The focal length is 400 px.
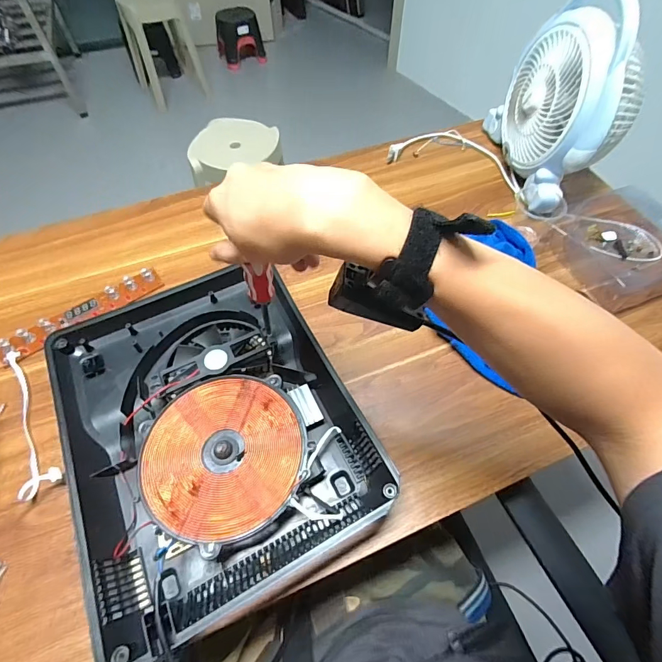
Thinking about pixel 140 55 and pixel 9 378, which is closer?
pixel 9 378

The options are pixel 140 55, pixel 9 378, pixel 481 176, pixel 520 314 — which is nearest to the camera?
pixel 520 314

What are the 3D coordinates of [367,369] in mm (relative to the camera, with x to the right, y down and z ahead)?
(47, 48, 501)

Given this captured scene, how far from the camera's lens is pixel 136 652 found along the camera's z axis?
32.5cm

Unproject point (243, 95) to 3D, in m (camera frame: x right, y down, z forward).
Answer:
(-0.534, -1.451, 2.432)

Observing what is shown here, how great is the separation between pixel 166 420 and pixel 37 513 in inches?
6.40

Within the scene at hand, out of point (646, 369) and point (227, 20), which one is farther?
point (227, 20)

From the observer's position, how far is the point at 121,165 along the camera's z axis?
2.25 m

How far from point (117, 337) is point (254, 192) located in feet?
1.04

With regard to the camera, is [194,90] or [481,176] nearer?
[481,176]

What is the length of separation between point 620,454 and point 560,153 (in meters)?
0.51

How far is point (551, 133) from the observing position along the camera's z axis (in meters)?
0.58

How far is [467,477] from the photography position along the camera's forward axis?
16.86 inches

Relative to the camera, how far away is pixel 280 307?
50.2 cm

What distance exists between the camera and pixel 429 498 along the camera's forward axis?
419 mm

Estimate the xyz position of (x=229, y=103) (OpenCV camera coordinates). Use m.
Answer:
(-0.613, -1.379, 2.399)

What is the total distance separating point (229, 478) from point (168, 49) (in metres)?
2.48

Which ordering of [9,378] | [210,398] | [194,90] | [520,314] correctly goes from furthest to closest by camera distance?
[194,90] → [9,378] → [210,398] → [520,314]

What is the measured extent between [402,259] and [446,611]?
1.517 ft

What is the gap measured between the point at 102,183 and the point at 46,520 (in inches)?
90.86

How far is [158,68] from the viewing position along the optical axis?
210.9 centimetres

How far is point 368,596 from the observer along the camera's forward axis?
0.49m

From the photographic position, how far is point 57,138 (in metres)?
2.11
